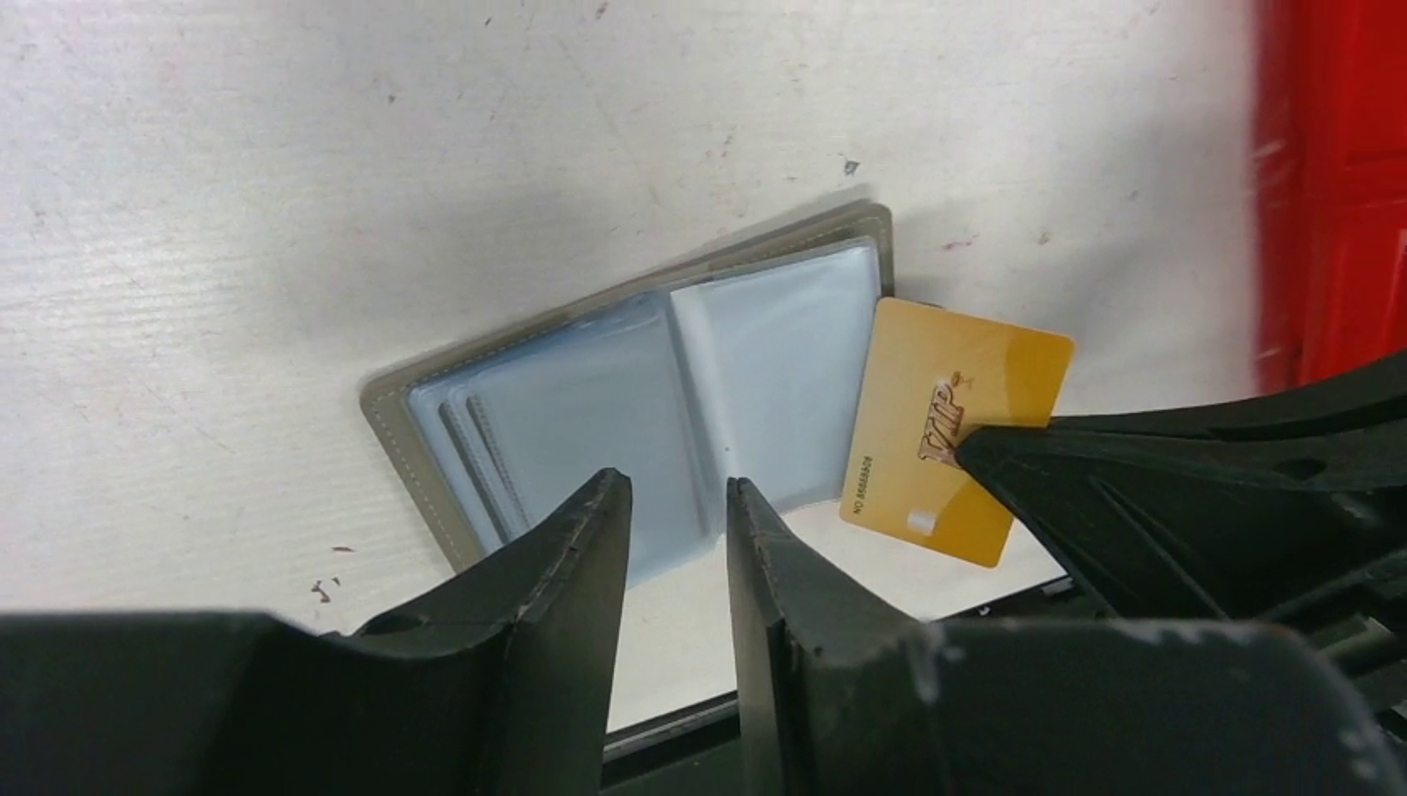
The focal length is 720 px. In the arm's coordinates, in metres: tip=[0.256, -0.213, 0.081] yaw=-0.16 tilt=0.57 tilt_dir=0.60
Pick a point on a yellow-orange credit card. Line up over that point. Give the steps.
Yellow-orange credit card: at (954, 431)
Where the gripper would land: (586, 365)
Error right in the picture ~ 0.103 m
Error up in the picture ~ -0.026 m
Picture right, in the arm's axes = (cos(yaw), sin(yaw)) = (cos(-0.16), sin(-0.16)) = (0.987, -0.159)
Picture up, in the arm's axes = (-sin(yaw), cos(yaw)) = (0.159, 0.987)
Move = error right * picture right + error up * picture up = 0.103 * (0.987, -0.159) + (-0.026) * (0.159, 0.987) = (0.098, -0.042) m
Goal = tip + move = (0.256, -0.213) + (0.098, -0.042) = (0.354, -0.255) m
Distance to move = sqrt(0.098**2 + (-0.042)**2) = 0.107 m
Lined up already (within 0.02 m)? 0.107 >= 0.02, so no
